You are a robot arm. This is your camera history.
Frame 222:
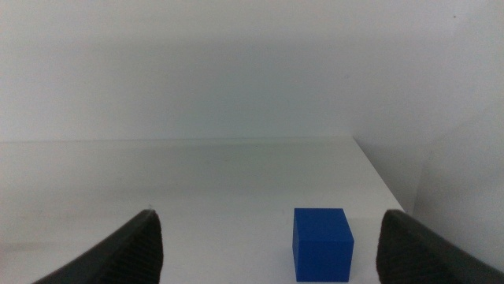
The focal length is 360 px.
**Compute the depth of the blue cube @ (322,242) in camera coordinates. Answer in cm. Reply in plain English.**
The depth is 31.2 centimeters.

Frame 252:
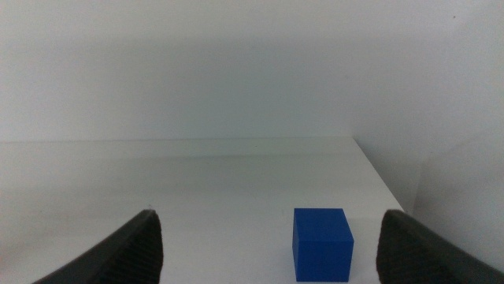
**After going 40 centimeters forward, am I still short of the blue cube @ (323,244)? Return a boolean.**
false

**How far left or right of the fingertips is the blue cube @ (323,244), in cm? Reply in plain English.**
Probably 5.7 centimeters to the right.

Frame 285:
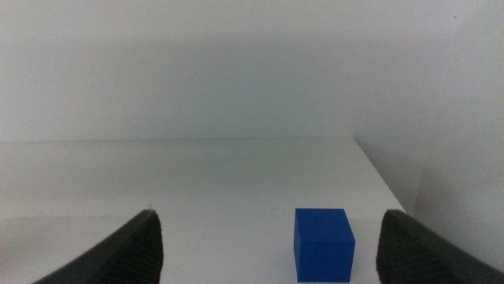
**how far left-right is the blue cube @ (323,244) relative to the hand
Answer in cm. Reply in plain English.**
5.7 centimeters to the right or so.

